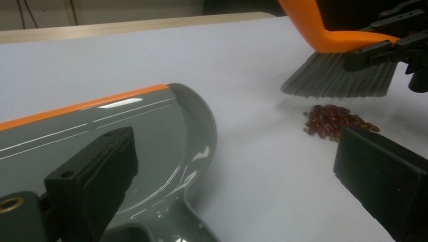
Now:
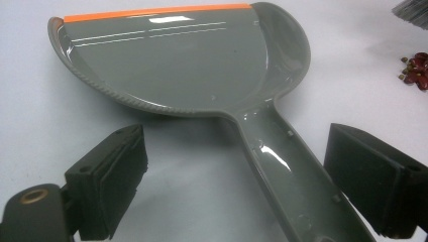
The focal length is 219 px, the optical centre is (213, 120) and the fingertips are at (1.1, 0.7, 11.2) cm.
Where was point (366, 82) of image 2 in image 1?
[278, 140]
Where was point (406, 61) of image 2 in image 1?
[307, 114]
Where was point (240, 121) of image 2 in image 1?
[151, 225]
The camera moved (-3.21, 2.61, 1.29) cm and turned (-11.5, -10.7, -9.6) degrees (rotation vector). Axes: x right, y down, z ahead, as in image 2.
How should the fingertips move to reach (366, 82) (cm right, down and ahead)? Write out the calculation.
In image 1: (278, 140)
Lens distortion: small
With the camera's turn undone = (278, 140) rotated by (11.5, 10.7, 9.6) degrees = (324, 111)
Disparity in x = 324 - 366 = -42 px
Pixels from centre = 324 - 213 = 111 px
Depth = (focal length * move right - pixels from centre * move ahead) / disparity = (219 * (-3.21) - 111 * 1.29) / (-42) = (-702.99 - 143.19) / (-42) = -846.18 / (-42) = 20.1 cm
Right of the camera: about 14.3 cm
Down from the camera: about -3.6 cm
Offset = (right, down, depth) - fingertips = (14.3, -3.6, 20.1) - (1.1, 0.7, 11.2) = (13.2, -4.3, 8.9) cm
Between the fingers? no
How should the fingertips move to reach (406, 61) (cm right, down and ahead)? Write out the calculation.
In image 1: (307, 114)
Lens distortion: small
With the camera's turn undone = (307, 114) rotated by (11.5, 10.7, 9.6) degrees = (366, 88)
Disparity in x = 366 - 406 = -40 px
Pixels from centre = 366 - 213 = 153 px
Depth = (focal length * move right - pixels from centre * move ahead) / disparity = (219 * (-3.21) - 153 * 1.29) / (-40) = (-702.99 - 197.37) / (-40) = -900.36 / (-40) = 22.5 cm
Right of the camera: about 20.1 cm
Down from the camera: about -6.2 cm
Offset = (right, down, depth) - fingertips = (20.1, -6.2, 22.5) - (1.1, 0.7, 11.2) = (19.0, -6.9, 11.3) cm
Between the fingers? no
